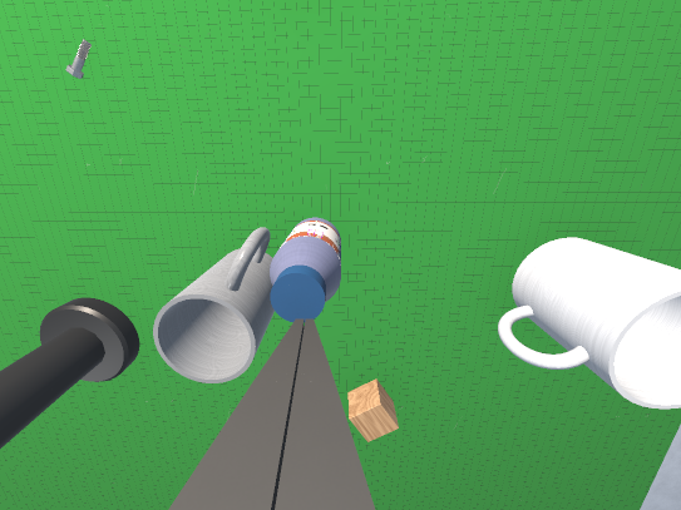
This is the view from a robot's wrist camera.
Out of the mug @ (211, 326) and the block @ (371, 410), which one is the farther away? the block
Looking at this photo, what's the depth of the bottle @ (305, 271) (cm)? 16.0 cm
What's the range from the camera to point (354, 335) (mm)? 300 mm
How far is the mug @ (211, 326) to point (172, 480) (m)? 0.281 m
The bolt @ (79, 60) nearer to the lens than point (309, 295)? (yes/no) no
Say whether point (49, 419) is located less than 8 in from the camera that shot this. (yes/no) no
